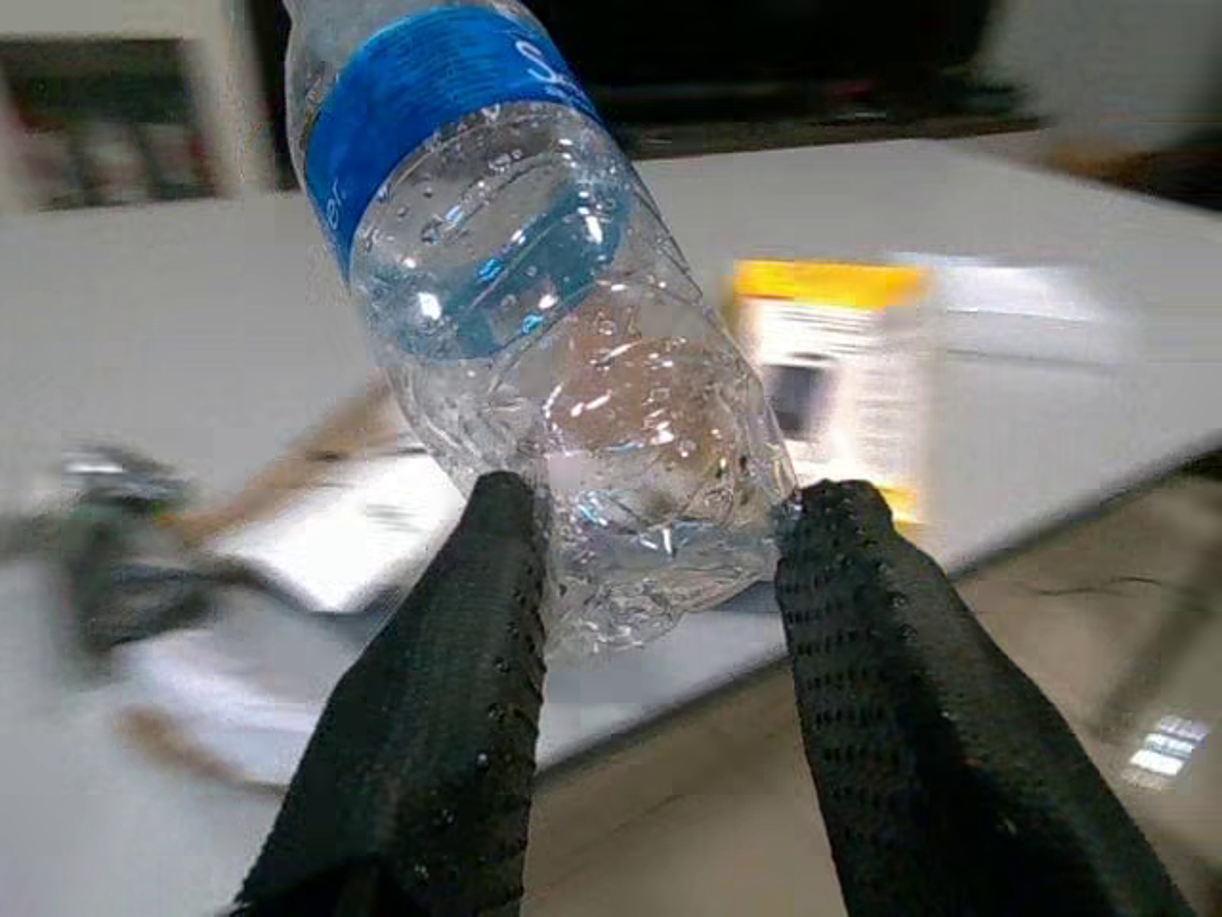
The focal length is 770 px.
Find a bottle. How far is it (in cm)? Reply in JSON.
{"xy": [516, 272], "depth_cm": 11.1}
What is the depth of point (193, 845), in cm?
21.6
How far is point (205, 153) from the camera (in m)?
1.06
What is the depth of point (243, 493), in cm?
34.6
